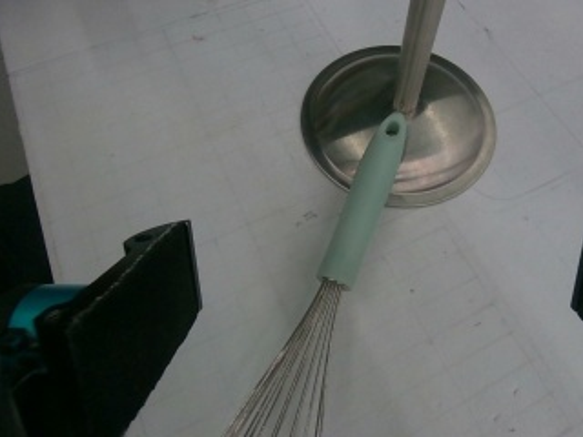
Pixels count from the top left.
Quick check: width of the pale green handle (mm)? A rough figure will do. Roughly 22 mm.
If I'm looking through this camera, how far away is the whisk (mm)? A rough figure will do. I'd say 216 mm.
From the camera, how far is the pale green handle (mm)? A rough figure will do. 242 mm or so.
